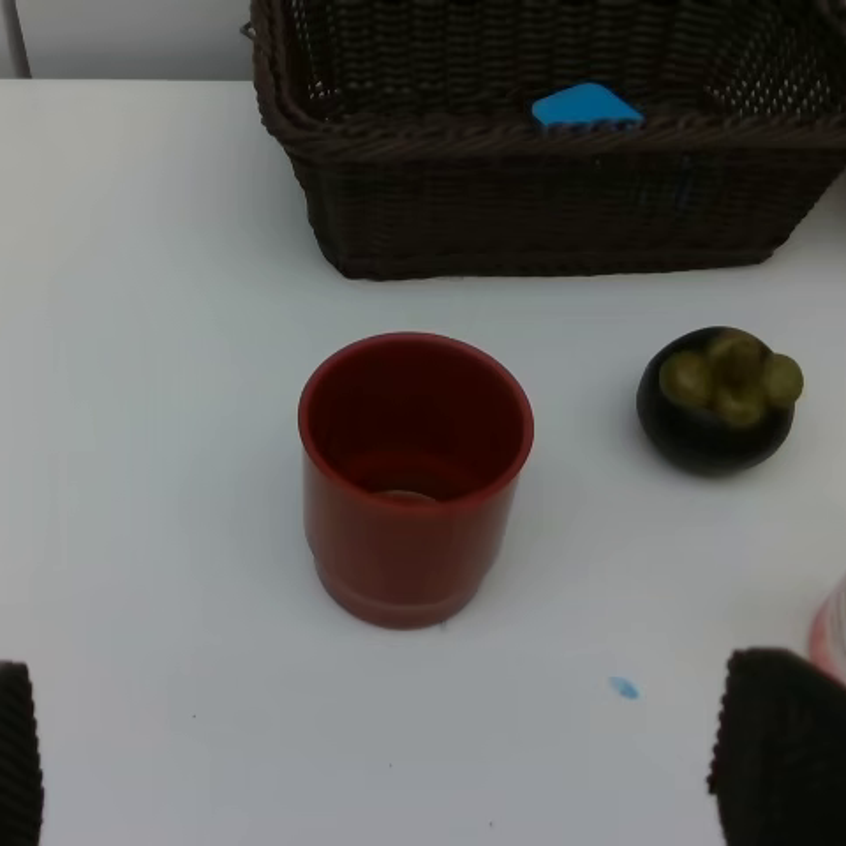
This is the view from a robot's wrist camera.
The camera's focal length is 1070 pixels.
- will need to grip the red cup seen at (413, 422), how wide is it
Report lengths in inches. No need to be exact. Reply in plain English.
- Side to side, the width of the red cup seen at (413, 422) is about 3 inches.
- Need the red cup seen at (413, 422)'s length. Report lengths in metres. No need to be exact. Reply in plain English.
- Along its longest axis, the red cup seen at (413, 422) measures 0.11 metres.
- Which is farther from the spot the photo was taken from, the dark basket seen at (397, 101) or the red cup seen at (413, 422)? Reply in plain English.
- Given the dark basket seen at (397, 101) and the red cup seen at (413, 422), the farther one from the lens is the dark basket.
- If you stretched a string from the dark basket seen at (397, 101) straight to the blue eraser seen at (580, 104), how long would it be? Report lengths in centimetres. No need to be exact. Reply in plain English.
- A straight line from the dark basket seen at (397, 101) to the blue eraser seen at (580, 104) would be 10 centimetres long.
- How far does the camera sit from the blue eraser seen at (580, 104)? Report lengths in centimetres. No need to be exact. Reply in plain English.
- The camera is separated from the blue eraser seen at (580, 104) by 59 centimetres.
